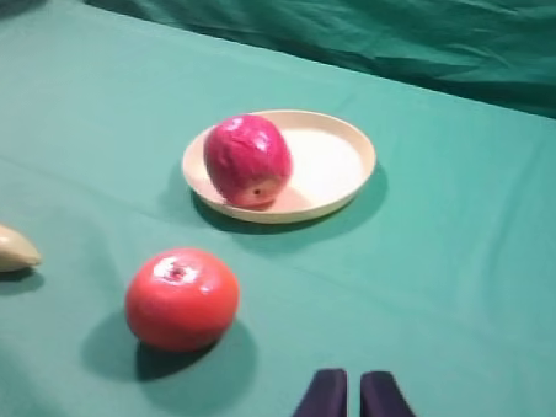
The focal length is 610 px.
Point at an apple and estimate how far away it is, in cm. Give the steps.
Pixel: (182, 295)
Opposite edges: (130, 283), (233, 317)
Span in the image = √((233 - 130)² + (317 - 283)²) = 108 px
True span ≈ 7.1 cm
Distance = focal length · true span / span in the image = 610 · 7.1 / 108 = 40.1 cm
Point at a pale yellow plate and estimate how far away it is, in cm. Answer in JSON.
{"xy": [332, 154], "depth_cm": 62.3}
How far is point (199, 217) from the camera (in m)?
0.55
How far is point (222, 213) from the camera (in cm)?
55.1
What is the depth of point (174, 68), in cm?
77.8
